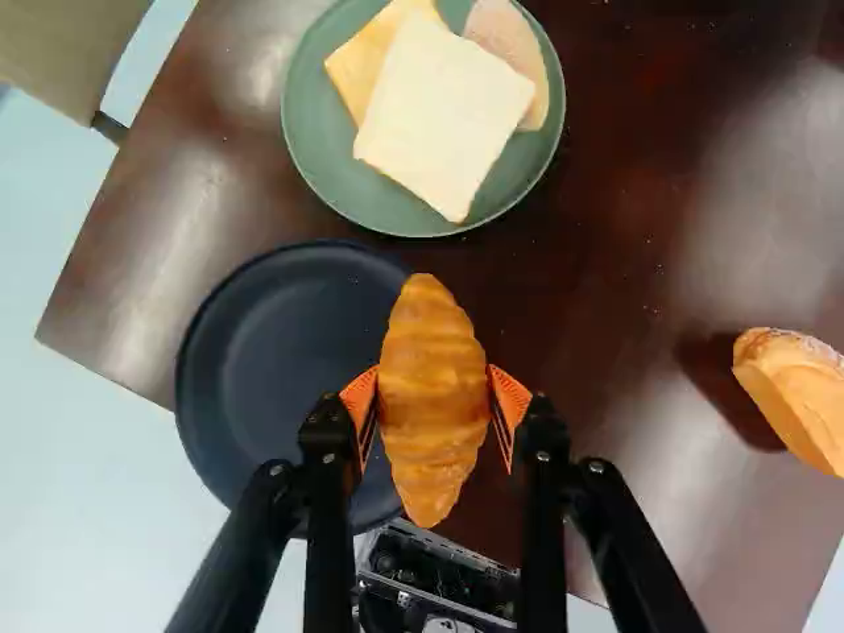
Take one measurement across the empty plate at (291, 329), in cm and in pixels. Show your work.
Real size ≈ 23.5 cm
Endpoints: (191, 461), (356, 246)
Size in the image = √((356 - 191)² + (461 - 246)²) = 271 px
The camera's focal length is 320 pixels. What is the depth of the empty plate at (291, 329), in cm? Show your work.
Distance from the camera = focal length · real size / size in the image = 320 · 23.5 / 271 = 27.7 cm
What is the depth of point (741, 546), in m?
0.273
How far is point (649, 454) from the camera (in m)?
0.279
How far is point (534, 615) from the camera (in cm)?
7.8
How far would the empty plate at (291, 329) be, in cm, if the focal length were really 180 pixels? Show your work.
Distance from the camera = focal length · real size / size in the image = 180 · 23.5 / 271 = 15.6 cm
